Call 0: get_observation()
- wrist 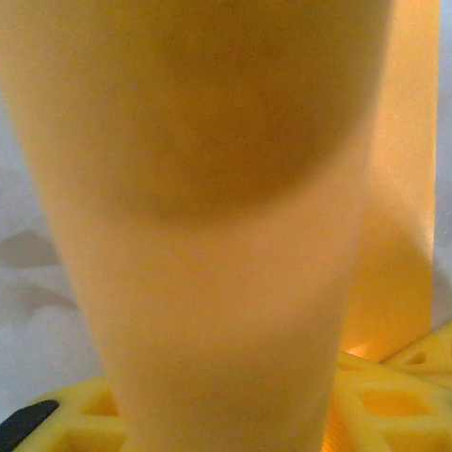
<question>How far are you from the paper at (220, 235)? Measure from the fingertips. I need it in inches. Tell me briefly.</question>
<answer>approx 2.0 inches</answer>
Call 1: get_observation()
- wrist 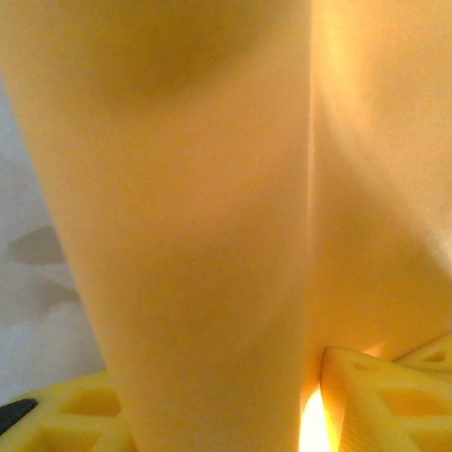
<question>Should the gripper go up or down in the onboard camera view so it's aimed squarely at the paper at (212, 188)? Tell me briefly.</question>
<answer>Nudge it up.</answer>
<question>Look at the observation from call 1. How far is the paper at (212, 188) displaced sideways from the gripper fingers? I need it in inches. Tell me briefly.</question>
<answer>Should be 0.3 inches left.</answer>
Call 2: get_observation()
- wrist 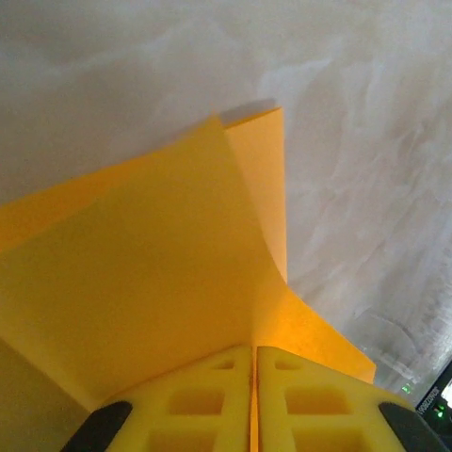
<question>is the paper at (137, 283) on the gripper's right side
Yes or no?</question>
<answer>No.</answer>
